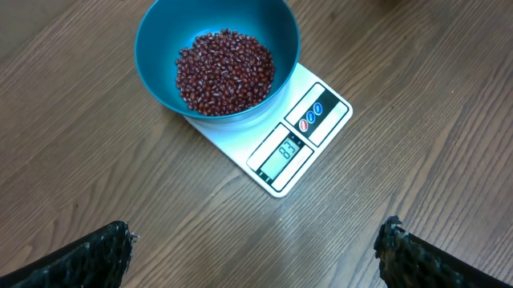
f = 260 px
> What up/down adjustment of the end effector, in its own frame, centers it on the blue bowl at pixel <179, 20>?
The gripper's vertical error to the blue bowl at pixel <179, 20>, expressed in its own frame, is 7.0 cm up.
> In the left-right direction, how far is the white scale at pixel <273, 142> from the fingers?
The horizontal offset in the image from the tool tip to the white scale at pixel <273, 142> is 1.9 cm to the right.
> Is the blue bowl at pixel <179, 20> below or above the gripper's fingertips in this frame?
The blue bowl at pixel <179, 20> appears above the gripper's fingertips in the frame.
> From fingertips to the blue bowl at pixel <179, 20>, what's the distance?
The blue bowl at pixel <179, 20> lies roughly 28.9 cm from the fingertips.
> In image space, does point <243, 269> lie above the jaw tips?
No.
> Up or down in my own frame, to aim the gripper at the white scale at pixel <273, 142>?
In gripper coordinates, the vertical direction toward the white scale at pixel <273, 142> is down.
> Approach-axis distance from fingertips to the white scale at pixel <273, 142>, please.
Counting only the direction the gripper points, the white scale at pixel <273, 142> is ahead of the jaw tips by 21.4 cm.
